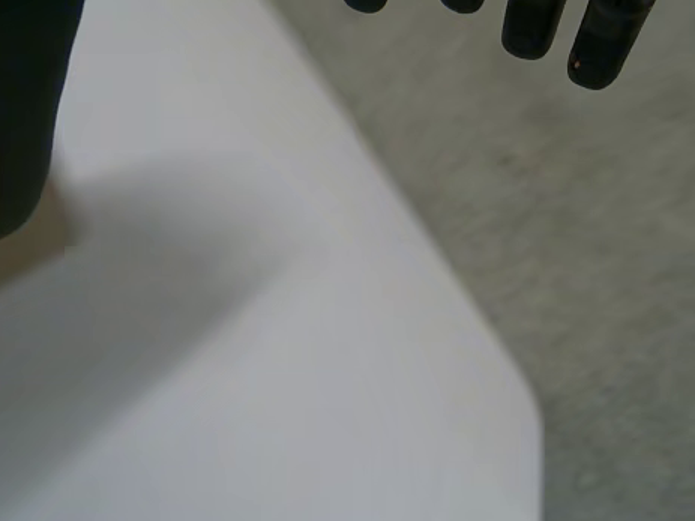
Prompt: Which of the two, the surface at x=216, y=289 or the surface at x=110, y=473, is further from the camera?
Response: surface at x=216, y=289

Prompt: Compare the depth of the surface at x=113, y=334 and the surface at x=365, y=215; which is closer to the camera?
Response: surface at x=113, y=334

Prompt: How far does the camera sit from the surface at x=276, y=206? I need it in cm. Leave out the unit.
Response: 38.1

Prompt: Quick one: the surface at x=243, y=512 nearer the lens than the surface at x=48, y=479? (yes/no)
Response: no

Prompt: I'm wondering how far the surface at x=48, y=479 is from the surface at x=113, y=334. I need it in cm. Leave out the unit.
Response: 5.9

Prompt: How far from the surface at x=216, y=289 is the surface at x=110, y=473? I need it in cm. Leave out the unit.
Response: 10.8

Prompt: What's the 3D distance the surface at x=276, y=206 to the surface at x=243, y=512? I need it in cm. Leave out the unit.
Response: 19.4

